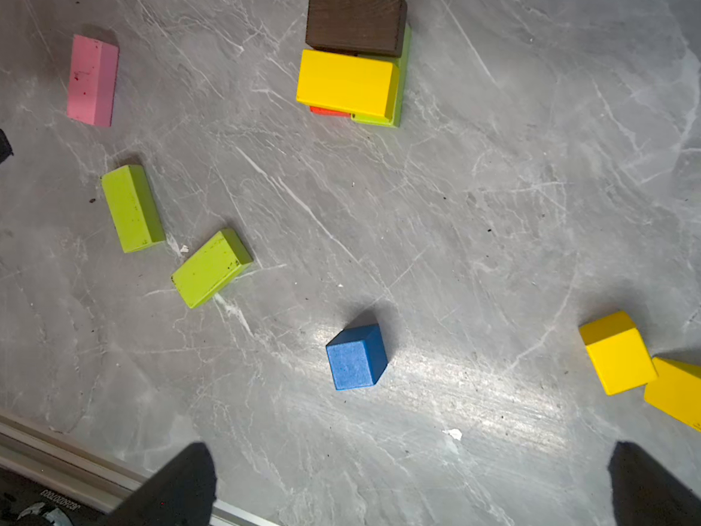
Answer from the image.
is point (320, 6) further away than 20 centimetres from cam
yes
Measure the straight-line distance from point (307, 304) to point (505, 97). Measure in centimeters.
19.6 centimetres
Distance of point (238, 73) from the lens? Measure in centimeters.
30.4 centimetres
